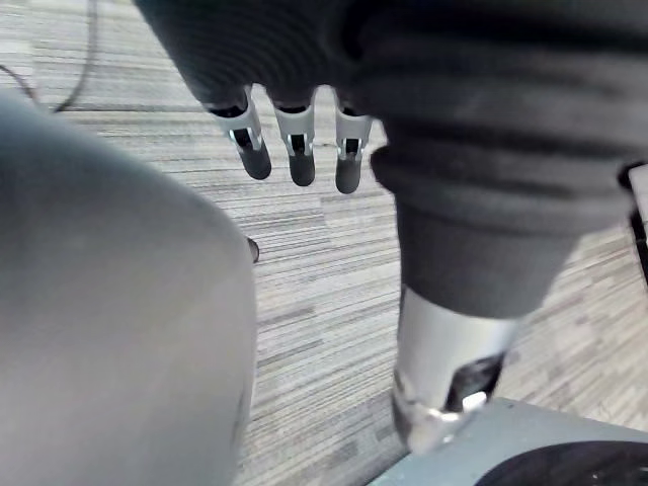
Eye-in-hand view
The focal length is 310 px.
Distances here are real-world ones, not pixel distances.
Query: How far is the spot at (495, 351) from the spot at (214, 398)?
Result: Somewhere around 9.8 centimetres.
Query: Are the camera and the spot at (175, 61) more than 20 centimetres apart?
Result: no
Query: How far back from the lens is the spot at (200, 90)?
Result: Around 8.5 centimetres.
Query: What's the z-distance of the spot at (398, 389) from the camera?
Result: Around 7.6 centimetres.
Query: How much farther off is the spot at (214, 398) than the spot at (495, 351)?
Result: Roughly 4.7 centimetres.
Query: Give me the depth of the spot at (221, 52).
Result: 6.8 centimetres from the camera.
